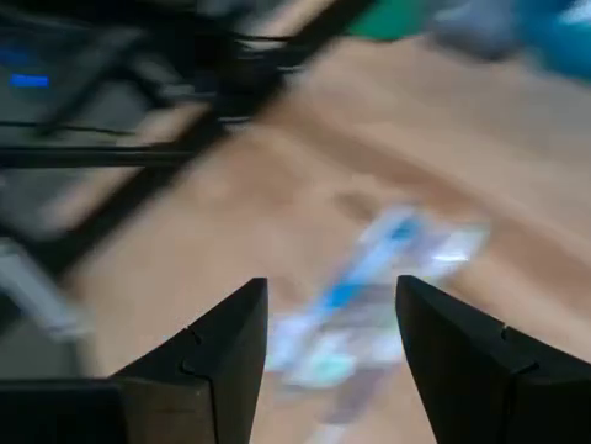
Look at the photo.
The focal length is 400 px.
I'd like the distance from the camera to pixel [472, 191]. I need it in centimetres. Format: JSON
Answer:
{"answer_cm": 35.4}
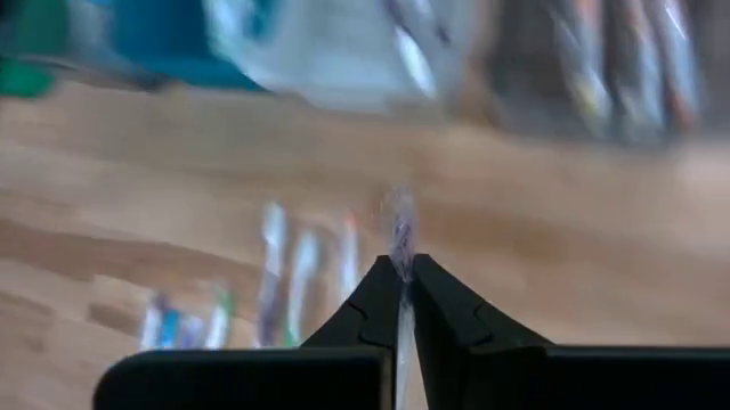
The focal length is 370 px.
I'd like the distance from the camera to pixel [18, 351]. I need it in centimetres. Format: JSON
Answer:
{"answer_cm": 36.0}
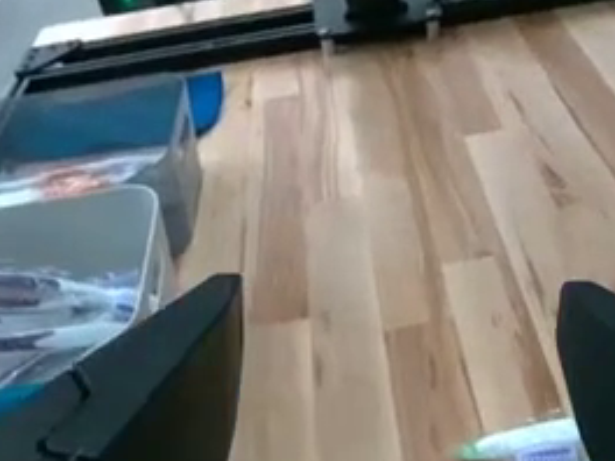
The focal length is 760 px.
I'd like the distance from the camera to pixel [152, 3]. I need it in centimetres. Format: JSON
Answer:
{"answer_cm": 188.9}
